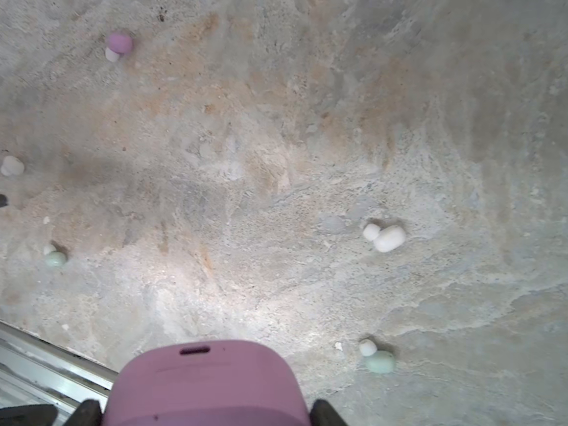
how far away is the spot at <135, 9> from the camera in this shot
Approximately 0.271m

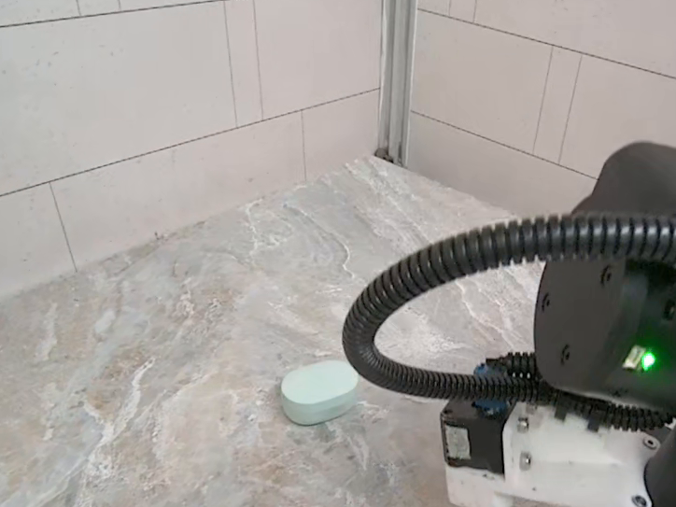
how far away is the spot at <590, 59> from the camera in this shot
Approximately 0.697m

